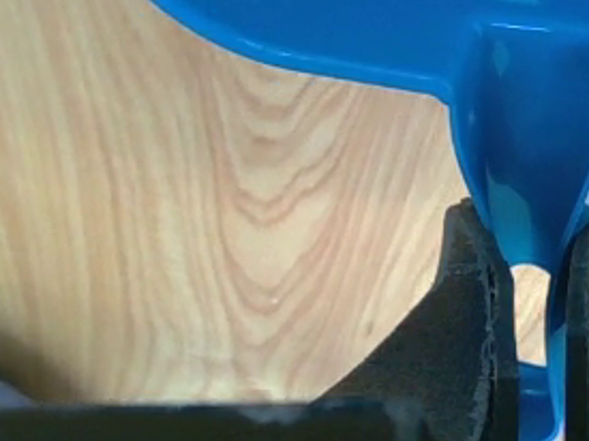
* **measured distance the spot at 208,268 to the spot at 258,294 (metres):** 0.016
* **viewer distance to the spot at 258,294 (metres):** 0.262
* **the spot at 470,399–the spot at 568,135 distance (metres):** 0.052
* **the spot at 470,399 distance from lens (metres):** 0.077
* **measured distance the spot at 7,257 to the spot at 148,103 (metres):** 0.077
* **the spot at 568,135 depth value (metres):** 0.117
* **the spot at 208,317 camera range (metres):** 0.276
